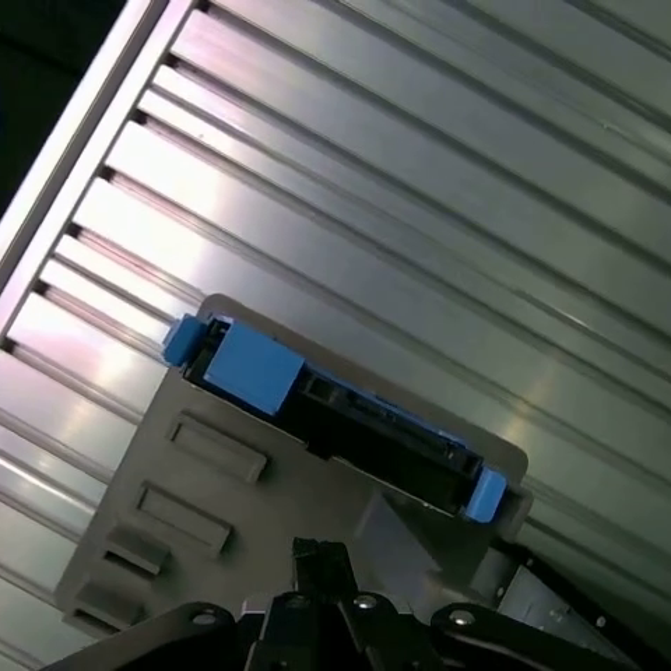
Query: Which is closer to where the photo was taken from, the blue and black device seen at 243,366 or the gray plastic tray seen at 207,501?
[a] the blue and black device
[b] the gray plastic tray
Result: a
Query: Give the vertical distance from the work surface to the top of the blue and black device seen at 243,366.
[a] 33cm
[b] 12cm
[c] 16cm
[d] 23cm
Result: c
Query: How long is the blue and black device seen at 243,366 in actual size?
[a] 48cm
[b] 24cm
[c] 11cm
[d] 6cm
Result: c
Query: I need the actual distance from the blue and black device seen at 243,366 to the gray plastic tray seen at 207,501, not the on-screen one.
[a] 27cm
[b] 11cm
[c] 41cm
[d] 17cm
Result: d
